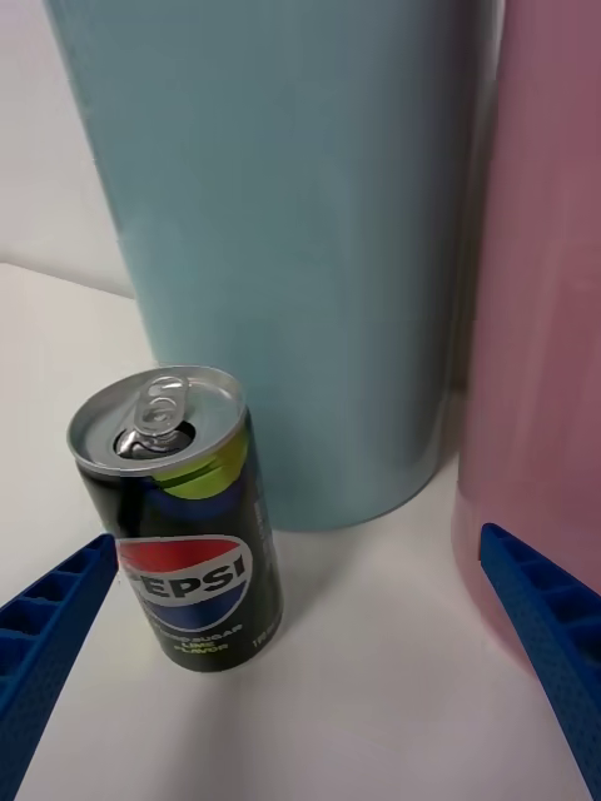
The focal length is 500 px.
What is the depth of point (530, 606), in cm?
10.5
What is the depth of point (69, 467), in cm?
29.0
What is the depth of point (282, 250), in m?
0.16
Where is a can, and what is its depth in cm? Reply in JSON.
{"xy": [182, 538], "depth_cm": 13.9}
